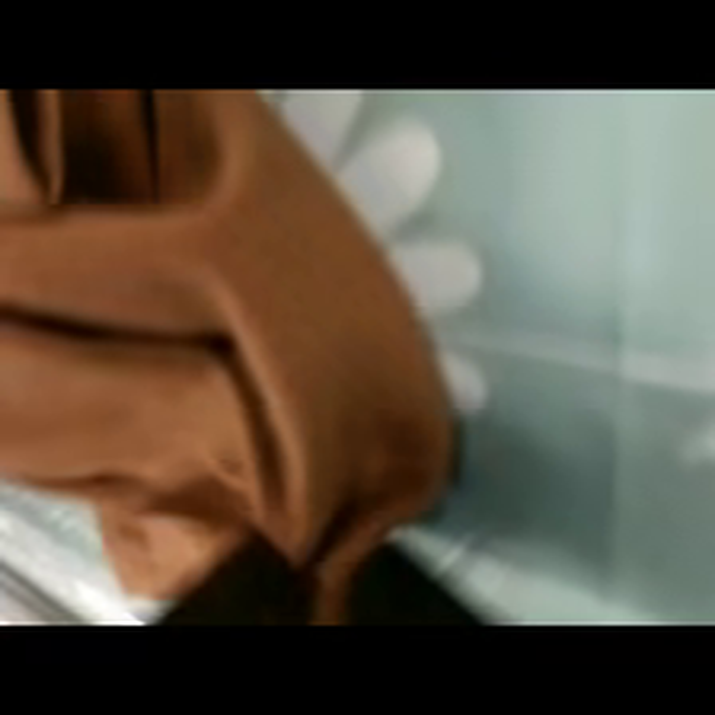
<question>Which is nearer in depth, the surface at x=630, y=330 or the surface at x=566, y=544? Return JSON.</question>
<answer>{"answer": "surface at x=630, y=330"}</answer>
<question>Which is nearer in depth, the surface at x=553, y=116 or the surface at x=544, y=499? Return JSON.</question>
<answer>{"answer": "surface at x=553, y=116"}</answer>
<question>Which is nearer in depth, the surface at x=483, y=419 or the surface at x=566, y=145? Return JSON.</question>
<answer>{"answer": "surface at x=566, y=145"}</answer>
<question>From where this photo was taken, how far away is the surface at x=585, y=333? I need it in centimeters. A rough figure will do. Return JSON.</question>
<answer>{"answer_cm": 11}</answer>
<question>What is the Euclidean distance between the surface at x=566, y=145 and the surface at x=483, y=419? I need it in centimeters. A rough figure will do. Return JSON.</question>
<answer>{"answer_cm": 5}</answer>
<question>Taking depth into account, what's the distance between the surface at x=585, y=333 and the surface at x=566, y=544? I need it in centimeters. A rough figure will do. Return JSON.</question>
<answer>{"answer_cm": 5}</answer>
